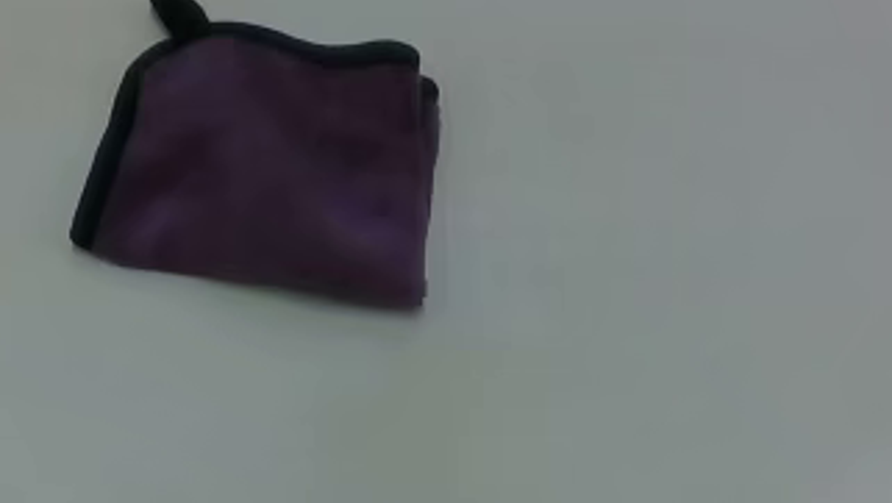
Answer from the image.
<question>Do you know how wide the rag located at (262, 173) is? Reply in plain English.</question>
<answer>To grasp the rag located at (262, 173), the gripper must open about 4.7 inches.</answer>
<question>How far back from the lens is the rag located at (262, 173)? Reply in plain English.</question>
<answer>Seen from the camera, the rag located at (262, 173) lies at a depth of 23.3 inches.</answer>
